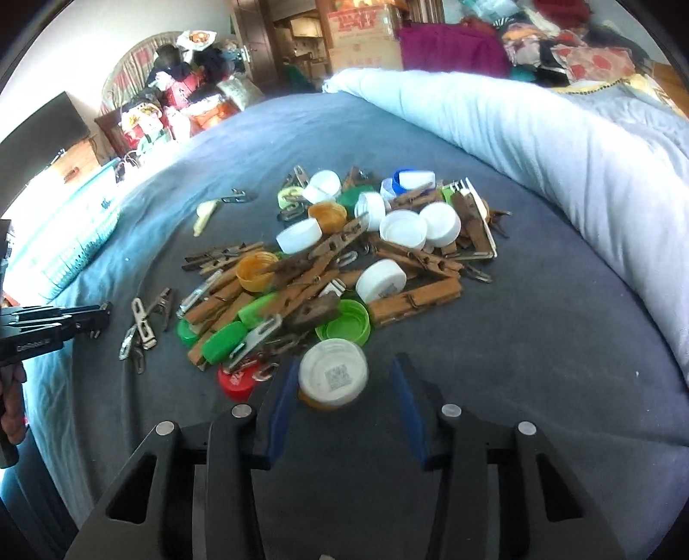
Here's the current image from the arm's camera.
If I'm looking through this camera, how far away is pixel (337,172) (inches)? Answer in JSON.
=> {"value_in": 11.8}
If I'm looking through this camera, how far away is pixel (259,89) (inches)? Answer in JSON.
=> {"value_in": 64.0}
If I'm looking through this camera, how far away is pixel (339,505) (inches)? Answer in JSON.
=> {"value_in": 3.5}
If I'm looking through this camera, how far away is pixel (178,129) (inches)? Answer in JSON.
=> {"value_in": 48.6}
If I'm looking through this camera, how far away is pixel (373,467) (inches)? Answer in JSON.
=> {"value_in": 3.9}
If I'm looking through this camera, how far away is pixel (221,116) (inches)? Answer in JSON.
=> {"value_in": 53.8}
